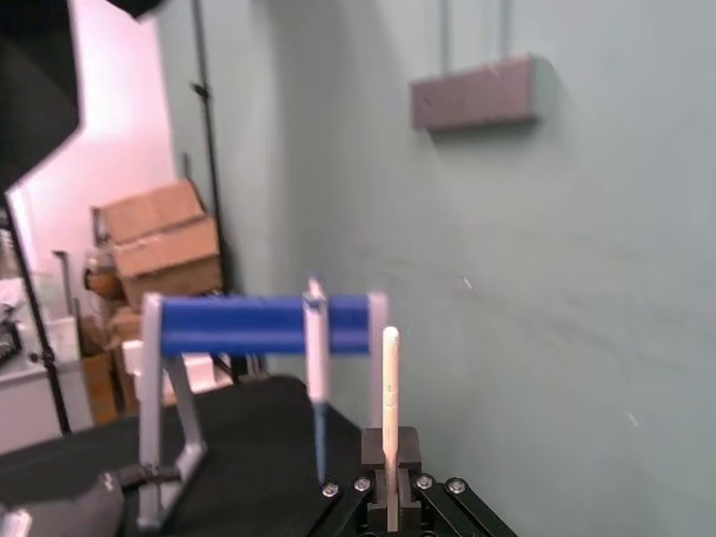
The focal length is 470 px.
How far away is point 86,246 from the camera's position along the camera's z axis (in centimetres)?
252.4

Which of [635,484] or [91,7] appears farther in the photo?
[91,7]

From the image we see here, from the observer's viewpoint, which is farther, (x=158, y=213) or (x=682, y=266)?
(x=158, y=213)

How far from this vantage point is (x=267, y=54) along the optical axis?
1.444 meters

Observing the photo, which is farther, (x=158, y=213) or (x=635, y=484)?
(x=158, y=213)

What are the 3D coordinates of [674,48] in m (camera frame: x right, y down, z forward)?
(0.378, -0.263, 0.550)

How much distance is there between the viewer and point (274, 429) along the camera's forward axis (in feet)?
2.530

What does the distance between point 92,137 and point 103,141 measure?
53 mm

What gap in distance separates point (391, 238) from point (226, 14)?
1.179 m

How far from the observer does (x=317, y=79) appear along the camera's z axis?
4.018ft

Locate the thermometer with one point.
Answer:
[390, 390]

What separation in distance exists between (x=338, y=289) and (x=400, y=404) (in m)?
0.359

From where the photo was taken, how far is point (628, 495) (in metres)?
0.675

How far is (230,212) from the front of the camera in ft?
6.415

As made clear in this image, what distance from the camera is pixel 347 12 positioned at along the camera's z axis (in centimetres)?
106.7

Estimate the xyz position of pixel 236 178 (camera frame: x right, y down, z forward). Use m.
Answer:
(-0.482, -0.356, 1.840)

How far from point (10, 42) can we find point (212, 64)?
887 millimetres

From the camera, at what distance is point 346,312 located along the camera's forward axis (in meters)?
0.557
